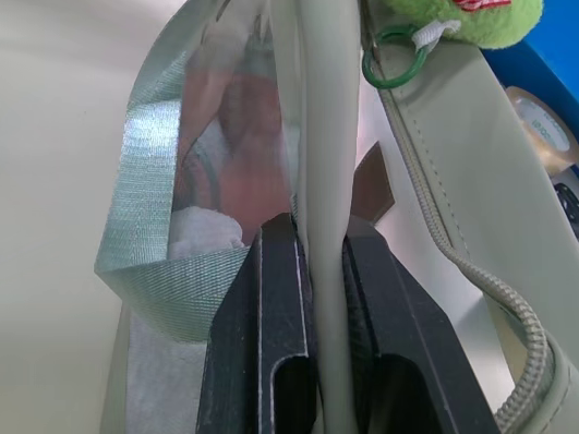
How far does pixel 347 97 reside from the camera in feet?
0.259

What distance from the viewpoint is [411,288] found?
6.5 cm

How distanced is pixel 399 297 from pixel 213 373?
2.8cm

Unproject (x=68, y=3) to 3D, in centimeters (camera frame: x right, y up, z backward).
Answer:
(-15.8, 15.3, -29.4)

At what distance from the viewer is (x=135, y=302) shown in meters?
0.112

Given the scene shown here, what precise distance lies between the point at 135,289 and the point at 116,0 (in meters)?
0.297

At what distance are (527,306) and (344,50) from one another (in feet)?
0.185

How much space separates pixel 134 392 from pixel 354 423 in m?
0.145

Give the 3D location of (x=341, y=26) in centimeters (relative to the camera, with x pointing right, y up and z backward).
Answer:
(1.0, 3.7, -8.2)

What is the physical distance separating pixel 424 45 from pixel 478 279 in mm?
61

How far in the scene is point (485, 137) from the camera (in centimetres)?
10.6

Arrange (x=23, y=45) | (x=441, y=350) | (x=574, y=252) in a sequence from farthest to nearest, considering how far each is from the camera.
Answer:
(x=23, y=45), (x=574, y=252), (x=441, y=350)

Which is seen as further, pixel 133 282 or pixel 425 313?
pixel 133 282

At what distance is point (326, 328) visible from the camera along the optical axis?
0.067 metres

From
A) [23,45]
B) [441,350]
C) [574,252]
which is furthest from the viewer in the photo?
[23,45]

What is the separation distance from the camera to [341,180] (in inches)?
2.96

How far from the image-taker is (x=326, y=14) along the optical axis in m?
0.083

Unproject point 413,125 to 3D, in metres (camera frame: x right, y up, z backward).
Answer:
(0.031, 0.023, -0.109)

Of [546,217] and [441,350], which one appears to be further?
[546,217]

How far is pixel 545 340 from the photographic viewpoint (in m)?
0.074

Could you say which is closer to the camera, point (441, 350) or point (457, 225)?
point (441, 350)

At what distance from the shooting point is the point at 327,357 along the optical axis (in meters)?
0.065

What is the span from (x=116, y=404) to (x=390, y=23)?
172mm
